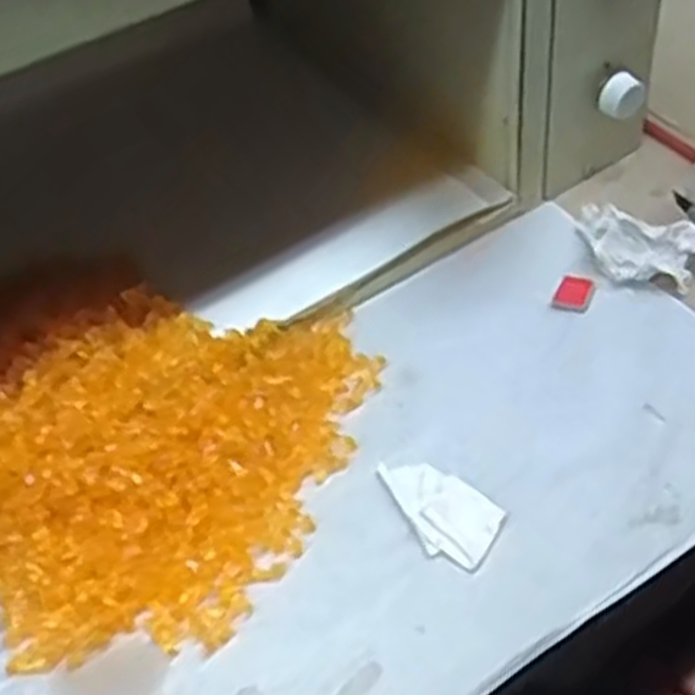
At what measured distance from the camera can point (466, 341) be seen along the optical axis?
531 millimetres

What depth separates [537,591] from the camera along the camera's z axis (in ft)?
1.409

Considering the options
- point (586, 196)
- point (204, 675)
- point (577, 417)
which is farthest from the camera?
point (586, 196)

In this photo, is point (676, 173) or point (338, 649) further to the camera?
point (676, 173)

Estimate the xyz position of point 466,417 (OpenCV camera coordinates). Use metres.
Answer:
(0.060, 0.035, 0.496)

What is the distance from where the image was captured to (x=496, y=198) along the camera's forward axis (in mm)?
575

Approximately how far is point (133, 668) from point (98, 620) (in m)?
0.026

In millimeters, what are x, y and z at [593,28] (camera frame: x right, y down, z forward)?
(136, -176, 532)

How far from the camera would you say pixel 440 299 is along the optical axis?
553 millimetres

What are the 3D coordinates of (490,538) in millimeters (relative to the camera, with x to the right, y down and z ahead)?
(65, 85, 447)

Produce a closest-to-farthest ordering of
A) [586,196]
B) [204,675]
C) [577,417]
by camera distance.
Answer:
1. [204,675]
2. [577,417]
3. [586,196]

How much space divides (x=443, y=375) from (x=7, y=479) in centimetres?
21.8

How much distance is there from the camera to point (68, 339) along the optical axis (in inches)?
19.61

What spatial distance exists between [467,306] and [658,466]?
0.458ft

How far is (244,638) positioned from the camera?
43.5 centimetres

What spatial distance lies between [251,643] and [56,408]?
146mm

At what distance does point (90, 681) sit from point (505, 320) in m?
0.271

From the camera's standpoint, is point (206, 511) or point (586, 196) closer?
point (206, 511)

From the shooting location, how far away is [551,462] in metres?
0.475

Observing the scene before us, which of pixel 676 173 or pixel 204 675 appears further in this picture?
pixel 676 173

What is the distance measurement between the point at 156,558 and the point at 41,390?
0.101 meters

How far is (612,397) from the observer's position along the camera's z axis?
49.9 cm

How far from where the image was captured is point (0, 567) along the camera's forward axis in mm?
461
